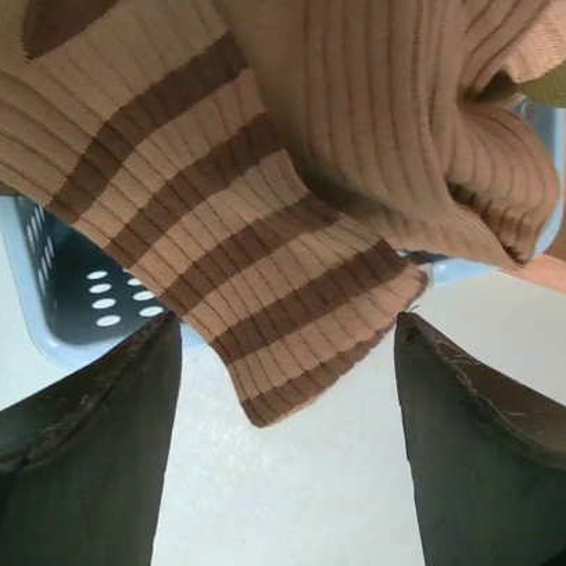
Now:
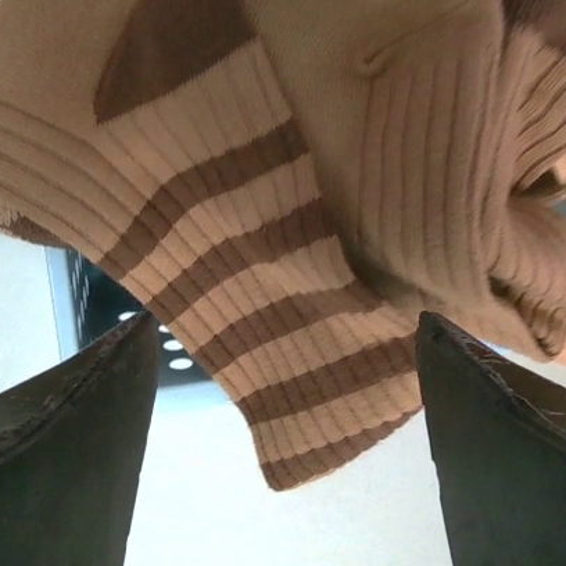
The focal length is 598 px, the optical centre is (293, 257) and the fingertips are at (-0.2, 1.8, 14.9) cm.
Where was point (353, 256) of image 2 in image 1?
[305, 170]
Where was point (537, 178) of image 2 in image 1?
[490, 79]
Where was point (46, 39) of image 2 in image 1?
out of view
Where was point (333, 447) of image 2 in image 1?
[310, 374]
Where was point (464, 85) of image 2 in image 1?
out of view
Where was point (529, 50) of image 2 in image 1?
out of view
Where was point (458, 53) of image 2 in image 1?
out of view
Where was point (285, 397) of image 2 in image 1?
[257, 330]
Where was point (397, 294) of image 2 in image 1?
[356, 209]
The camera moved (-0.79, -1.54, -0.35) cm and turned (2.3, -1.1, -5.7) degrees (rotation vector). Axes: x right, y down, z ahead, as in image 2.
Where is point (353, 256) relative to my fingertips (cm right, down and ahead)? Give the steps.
Match in image 1: (305, 170)
Lens distortion: small
With the camera's turn undone = (305, 170) rotated by (-2.3, 1.1, 5.7) degrees = (324, 196)
Disparity in y = 196 − 256 = -60 px
Pixels from centre = 196 − 257 = -61 px
Depth = (focal length × move down − pixels from centre × move ahead) ÷ disparity = (598 × (-1.54) − (-61) × (-0.35)) ÷ (-60) = (-920.92 − 21.35) ÷ (-60) = -942.27 ÷ (-60) = 15.7 cm
Right of the camera = (x − centre x) × depth ÷ focal length = (353 − 293) × 15.7 ÷ 598 = 1.6 cm
Down from the camera = (y − centre y) × depth ÷ focal length = (256 − 257) × 15.7 ÷ 598 = 0.0 cm
From the fingertips = (right, down, depth) − fingertips = (1.6, 0.0, 15.7) − (-0.2, 1.8, 14.9) = (1.8, -1.8, 0.8) cm
If I closed now, would that point be between the fingertips? no
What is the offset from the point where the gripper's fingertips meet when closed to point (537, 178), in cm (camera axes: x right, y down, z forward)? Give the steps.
Match in image 1: (490, 79)
Lens distortion: small
With the camera's turn undone = (490, 79) rotated by (-2.3, 1.1, 5.7) degrees = (516, 125)
Disparity in y = 125 − 178 = -53 px
Pixels from centre = 125 − 257 = -132 px
Depth = (focal length × move down − pixels from centre × move ahead) ÷ disparity = (598 × (-1.54) − (-132) × (-0.35)) ÷ (-53) = (-920.92 − 46.2) ÷ (-53) = -967.12 ÷ (-53) = 18.2 cm
Right of the camera = (x − centre x) × depth ÷ focal length = (537 − 293) × 18.2 ÷ 598 = 7.4 cm
Down from the camera = (y − centre y) × depth ÷ focal length = (178 − 257) × 18.2 ÷ 598 = -2.4 cm
From the fingertips = (right, down, depth) − fingertips = (7.4, -2.4, 18.2) − (-0.2, 1.8, 14.9) = (7.6, -4.2, 3.3) cm
If I closed now, would that point be between the fingertips? no
